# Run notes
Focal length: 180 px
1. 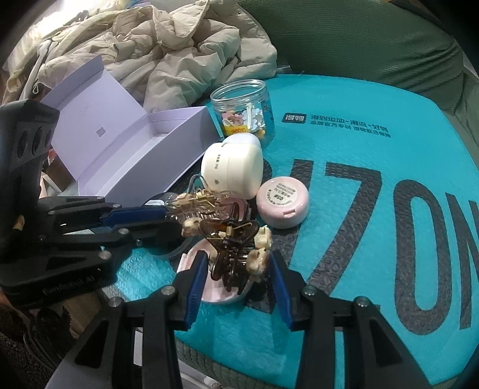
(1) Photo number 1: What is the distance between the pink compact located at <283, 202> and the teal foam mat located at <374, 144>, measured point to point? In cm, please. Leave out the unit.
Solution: 17.5
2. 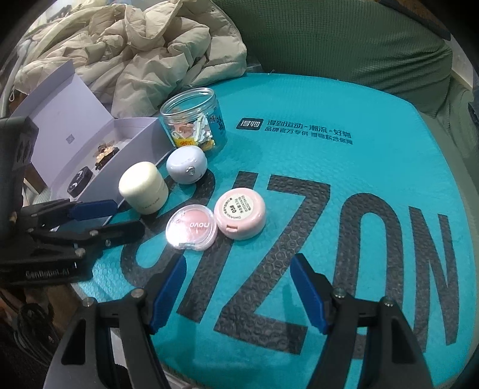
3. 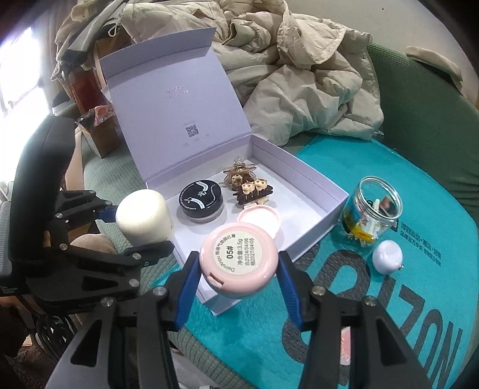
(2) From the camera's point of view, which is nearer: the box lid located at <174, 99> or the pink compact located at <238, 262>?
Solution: pink compact
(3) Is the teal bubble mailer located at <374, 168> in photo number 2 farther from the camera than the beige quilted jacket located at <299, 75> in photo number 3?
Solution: no
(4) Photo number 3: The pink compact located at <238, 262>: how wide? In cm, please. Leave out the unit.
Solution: 4.6
